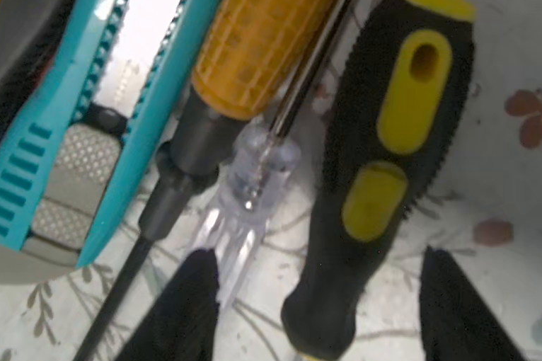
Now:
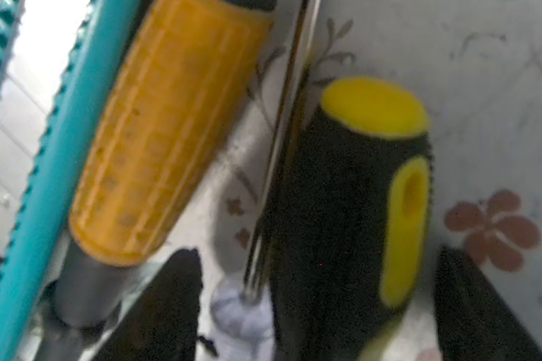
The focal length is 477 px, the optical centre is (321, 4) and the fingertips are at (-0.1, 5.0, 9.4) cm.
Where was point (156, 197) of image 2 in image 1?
[270, 56]
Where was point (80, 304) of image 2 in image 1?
[193, 154]
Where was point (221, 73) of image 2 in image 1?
out of view
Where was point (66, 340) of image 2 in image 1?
[179, 185]
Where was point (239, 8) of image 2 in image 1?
out of view
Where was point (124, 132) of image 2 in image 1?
out of view
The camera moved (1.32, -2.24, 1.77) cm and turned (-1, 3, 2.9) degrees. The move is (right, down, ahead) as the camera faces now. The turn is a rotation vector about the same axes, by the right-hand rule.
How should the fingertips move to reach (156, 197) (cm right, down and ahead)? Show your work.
In image 1: (270, 56)
Lens distortion: small
Without the rotation = (270, 56) rotated by (1, -3, -2.9) degrees = (247, 51)
Shift in y = 51 − 197 = -146 px
Pixels from centre = 51 − 4 = 47 px
Depth = (focal length × move down − pixels from centre × move ahead) ÷ shift = (477 × (-2.24) − 47 × 1.77) ÷ (-146) = (-1068.48 − 83.19) ÷ (-146) = -1151.67 ÷ (-146) = 7.9 cm
Right of the camera ≈ -2.7 cm
Down from the camera ≈ 3.0 cm
From the fingertips = (right, down, depth) − fingertips = (-2.7, 3.0, 7.9) − (-0.1, 5.0, 9.4) = (-2.6, -2.0, -1.5) cm
Is that point where the fingertips would close? no
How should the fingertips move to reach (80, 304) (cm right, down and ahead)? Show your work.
In image 1: (193, 154)
Lens distortion: small
Without the rotation = (193, 154) rotated by (1, -3, -2.9) degrees = (174, 154)
Shift in y = 154 − 304 = -150 px
Pixels from centre = 154 − 4 = 150 px
Depth = (focal length × move down − pixels from centre × move ahead) ÷ shift = (477 × (-2.24) − 150 × 1.77) ÷ (-150) = (-1068.48 − 265.5) ÷ (-150) = -1333.98 ÷ (-150) = 8.9 cm
Right of the camera ≈ -4.5 cm
Down from the camera ≈ 5.3 cm
From the fingertips = (right, down, depth) − fingertips = (-4.5, 5.3, 8.9) − (-0.1, 5.0, 9.4) = (-4.4, 0.3, -0.5) cm
Is that point where the fingertips would close? maybe
